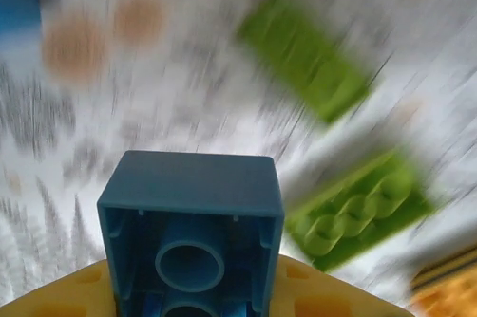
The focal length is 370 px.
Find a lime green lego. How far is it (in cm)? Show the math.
Location: (299, 52)
Opposite edges: (257, 9), (352, 106)
Span in the image = √((352 - 257)² + (106 - 9)²) = 136 px
Real span ≈ 6.2 cm
Distance from the camera = focal length · real span / span in the image = 370 · 6.2 / 136 = 16.9 cm
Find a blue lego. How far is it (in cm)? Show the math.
Location: (192, 222)
Opposite edges: (107, 258), (276, 258)
Span in the image = 276 - 107 = 169 px
Real span ≈ 2.9 cm
Distance from the camera = focal length · real span / span in the image = 370 · 2.9 / 169 = 6.3 cm
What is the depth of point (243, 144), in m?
0.192
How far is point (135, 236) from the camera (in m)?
0.073
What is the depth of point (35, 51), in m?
0.215
